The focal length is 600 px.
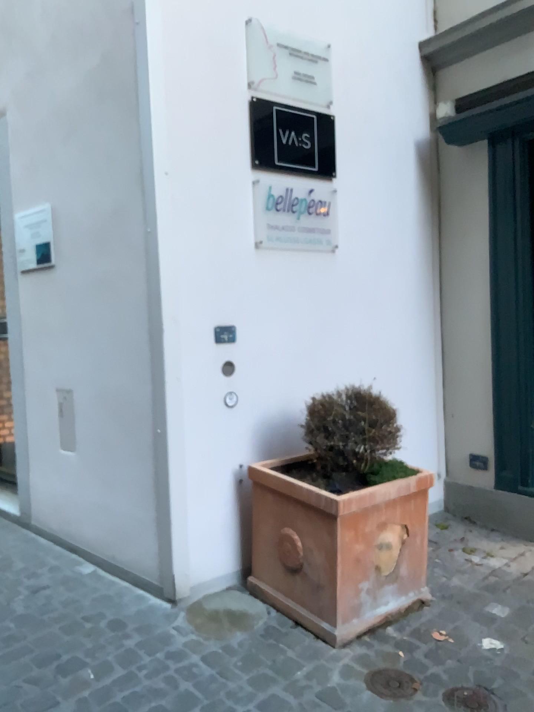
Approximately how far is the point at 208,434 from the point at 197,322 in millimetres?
482

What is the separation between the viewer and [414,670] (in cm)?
205

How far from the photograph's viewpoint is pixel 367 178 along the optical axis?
315cm

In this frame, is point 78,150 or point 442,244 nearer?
point 78,150

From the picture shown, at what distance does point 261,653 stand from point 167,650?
0.34 meters

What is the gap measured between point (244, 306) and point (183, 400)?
514mm

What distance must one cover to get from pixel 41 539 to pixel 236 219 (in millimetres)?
2008

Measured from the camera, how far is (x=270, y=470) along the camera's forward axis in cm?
261

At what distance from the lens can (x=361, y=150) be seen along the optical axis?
3125mm

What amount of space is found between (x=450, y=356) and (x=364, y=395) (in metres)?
1.27

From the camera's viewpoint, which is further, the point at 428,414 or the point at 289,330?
the point at 428,414

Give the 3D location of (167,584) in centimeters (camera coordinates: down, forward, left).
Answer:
(99, 253, 42)

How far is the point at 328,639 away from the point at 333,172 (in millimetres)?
2094

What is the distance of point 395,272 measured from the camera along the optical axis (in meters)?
3.30

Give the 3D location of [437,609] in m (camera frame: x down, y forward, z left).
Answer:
(1.06, 2.44, -0.69)

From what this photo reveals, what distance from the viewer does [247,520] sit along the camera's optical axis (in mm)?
2621

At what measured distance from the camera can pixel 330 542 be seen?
218 cm

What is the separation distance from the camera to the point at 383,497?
90.4 inches

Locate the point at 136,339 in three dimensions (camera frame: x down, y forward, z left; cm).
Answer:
(-4, 257, 55)

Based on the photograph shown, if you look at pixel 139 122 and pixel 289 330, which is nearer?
pixel 139 122

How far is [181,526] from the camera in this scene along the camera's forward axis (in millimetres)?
2506

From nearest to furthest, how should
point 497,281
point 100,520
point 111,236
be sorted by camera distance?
1. point 111,236
2. point 100,520
3. point 497,281

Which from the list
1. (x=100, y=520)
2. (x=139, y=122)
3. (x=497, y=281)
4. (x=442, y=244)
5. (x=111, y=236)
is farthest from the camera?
(x=442, y=244)
